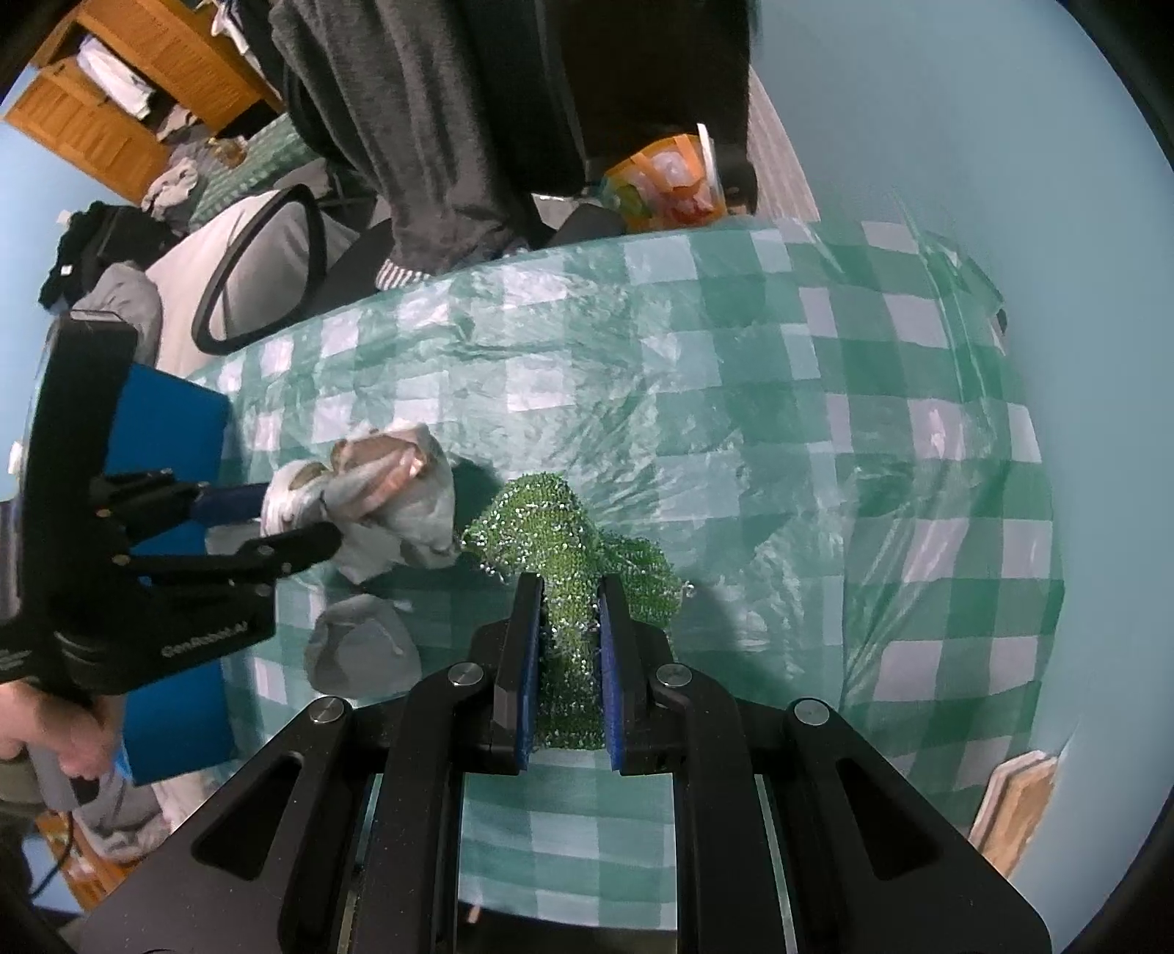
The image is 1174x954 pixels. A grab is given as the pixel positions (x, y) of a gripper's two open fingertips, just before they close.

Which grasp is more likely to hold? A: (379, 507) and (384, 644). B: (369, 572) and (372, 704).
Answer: B

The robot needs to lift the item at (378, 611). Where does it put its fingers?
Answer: [[368, 577], [382, 704]]

